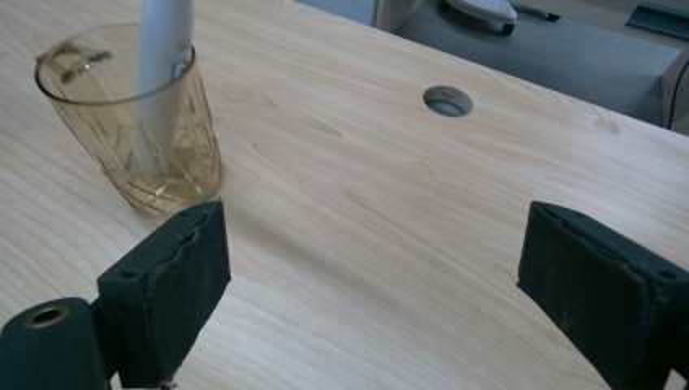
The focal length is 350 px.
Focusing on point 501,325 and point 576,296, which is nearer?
point 576,296

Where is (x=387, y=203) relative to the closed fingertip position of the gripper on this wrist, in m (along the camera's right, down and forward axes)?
(0.024, 0.000, 0.155)

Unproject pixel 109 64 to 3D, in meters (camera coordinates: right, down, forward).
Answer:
(-0.147, -0.082, 0.220)

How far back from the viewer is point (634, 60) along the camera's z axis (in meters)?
1.648

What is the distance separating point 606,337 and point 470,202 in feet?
0.698

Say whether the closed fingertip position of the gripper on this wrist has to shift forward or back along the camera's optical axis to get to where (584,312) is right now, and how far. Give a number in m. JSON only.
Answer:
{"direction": "back", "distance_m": 0.040}

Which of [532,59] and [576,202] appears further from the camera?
[532,59]

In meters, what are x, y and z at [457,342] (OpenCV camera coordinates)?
(0.067, 0.087, 0.208)

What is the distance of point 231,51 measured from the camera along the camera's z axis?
0.380 metres

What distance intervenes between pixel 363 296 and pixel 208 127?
5.75 inches

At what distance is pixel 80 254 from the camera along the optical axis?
0.226m

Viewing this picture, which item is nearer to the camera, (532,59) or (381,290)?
(381,290)

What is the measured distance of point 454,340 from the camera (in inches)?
8.18

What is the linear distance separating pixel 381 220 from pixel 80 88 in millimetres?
209

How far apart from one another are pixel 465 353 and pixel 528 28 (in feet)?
6.604

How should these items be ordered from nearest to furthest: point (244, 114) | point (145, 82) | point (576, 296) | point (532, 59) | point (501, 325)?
1. point (576, 296)
2. point (145, 82)
3. point (501, 325)
4. point (244, 114)
5. point (532, 59)

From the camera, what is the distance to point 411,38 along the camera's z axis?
64.26 inches

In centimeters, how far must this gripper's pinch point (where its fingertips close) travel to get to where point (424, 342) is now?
12.9

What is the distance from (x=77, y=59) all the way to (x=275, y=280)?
0.176m

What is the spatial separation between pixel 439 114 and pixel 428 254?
0.155 m

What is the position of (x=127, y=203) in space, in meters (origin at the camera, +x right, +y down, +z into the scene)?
(-0.155, 0.007, 0.251)

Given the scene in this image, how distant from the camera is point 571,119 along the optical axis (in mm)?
348

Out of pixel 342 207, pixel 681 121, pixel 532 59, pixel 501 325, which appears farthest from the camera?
pixel 532 59

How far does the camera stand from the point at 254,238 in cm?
24.1

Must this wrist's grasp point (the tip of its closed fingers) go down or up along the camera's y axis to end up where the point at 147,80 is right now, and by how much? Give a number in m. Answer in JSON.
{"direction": "up", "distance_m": 0.067}

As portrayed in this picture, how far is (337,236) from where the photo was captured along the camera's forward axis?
247 millimetres

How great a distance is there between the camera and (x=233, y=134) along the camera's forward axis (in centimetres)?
30.3
